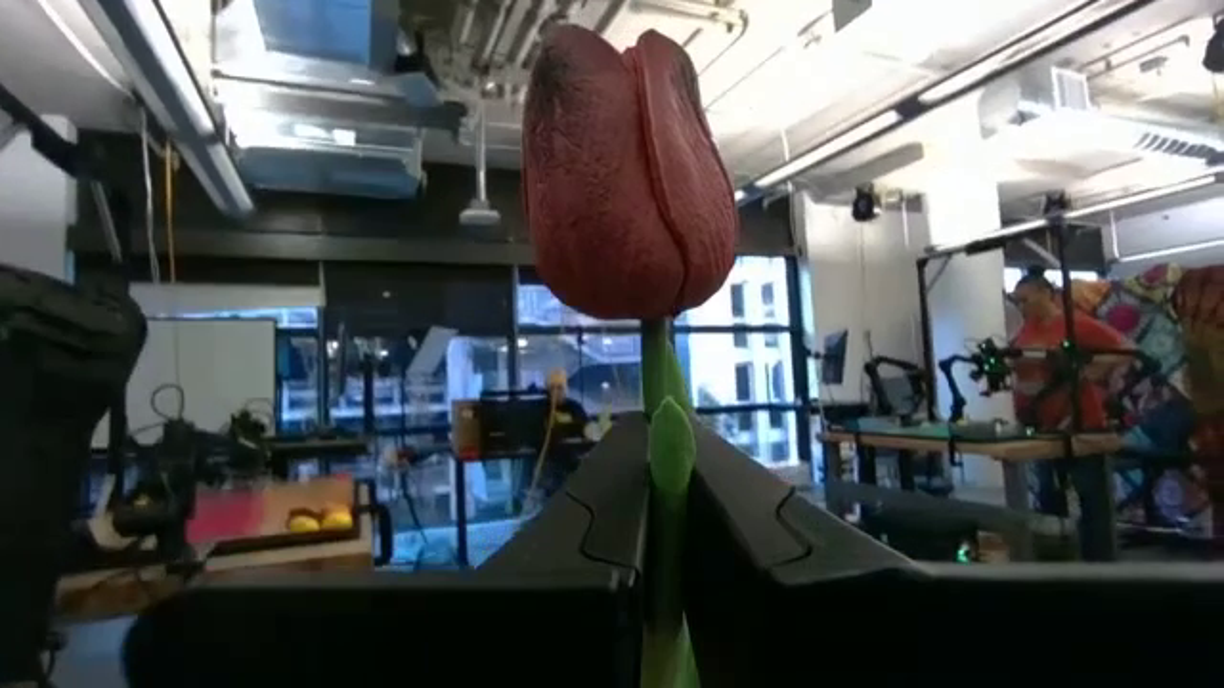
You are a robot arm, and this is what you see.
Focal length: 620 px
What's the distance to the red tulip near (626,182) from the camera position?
0.096 metres.
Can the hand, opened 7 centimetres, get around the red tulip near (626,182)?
yes
